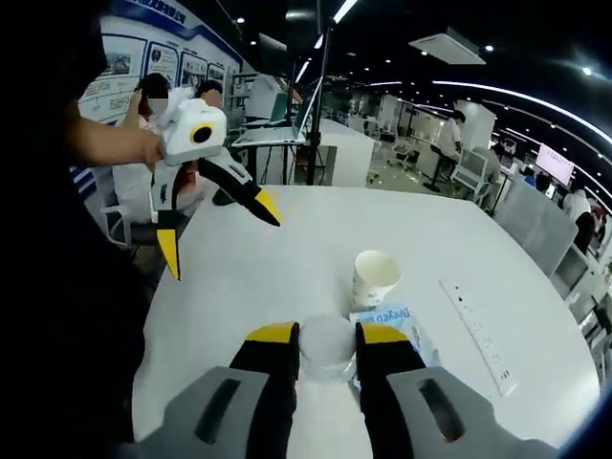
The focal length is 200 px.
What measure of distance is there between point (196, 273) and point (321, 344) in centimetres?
33.6

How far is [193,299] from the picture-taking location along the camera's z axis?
286 millimetres

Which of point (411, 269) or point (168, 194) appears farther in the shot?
point (411, 269)

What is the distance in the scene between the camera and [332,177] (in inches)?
81.77

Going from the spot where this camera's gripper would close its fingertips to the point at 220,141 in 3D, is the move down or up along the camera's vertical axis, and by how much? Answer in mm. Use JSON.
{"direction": "up", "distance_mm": 163}

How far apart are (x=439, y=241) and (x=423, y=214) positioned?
0.497 ft

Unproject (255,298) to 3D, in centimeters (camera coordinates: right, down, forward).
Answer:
(-11.1, 10.9, 31.4)

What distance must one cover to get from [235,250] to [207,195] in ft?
0.997

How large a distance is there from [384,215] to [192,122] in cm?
54.6

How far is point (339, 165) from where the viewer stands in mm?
2008

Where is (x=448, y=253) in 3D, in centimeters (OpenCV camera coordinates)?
(34.1, 5.4, 47.2)

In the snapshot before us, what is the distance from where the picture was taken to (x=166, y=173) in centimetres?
16.7

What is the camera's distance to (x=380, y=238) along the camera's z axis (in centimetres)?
49.3

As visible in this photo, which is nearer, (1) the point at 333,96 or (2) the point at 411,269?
(2) the point at 411,269

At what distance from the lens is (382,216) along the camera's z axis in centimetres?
58.3

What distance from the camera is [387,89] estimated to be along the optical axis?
14.217ft

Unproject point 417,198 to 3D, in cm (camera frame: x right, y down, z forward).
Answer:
(38.7, -14.4, 75.1)

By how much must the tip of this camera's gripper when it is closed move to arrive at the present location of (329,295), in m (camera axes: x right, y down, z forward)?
(0.001, 0.051, 0.212)

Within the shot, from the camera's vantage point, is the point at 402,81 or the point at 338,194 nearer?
the point at 338,194

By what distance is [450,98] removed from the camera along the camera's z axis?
11.488 ft

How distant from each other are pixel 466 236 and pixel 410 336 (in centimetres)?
48.4

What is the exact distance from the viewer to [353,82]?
4345 millimetres

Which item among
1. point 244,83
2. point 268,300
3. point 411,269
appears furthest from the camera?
point 244,83

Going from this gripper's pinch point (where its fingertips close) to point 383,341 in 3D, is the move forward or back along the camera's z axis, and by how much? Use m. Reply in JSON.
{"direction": "back", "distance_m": 0.042}

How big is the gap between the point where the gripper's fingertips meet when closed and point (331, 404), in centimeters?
17.5

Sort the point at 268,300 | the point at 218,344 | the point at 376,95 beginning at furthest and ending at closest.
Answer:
the point at 376,95 > the point at 268,300 > the point at 218,344

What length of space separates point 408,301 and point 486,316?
8.09 inches
